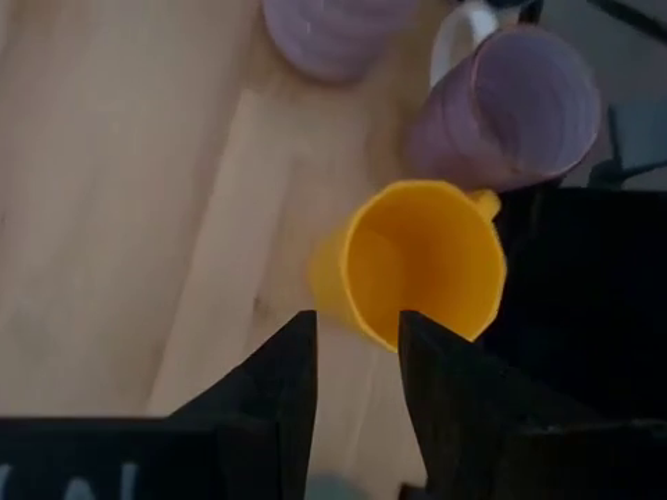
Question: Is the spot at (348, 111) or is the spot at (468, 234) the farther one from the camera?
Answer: spot at (348, 111)

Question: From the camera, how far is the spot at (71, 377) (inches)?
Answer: 10.1

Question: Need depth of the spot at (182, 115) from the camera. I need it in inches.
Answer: 11.4

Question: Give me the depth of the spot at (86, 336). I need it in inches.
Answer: 10.3

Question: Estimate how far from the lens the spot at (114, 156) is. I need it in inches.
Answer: 10.8

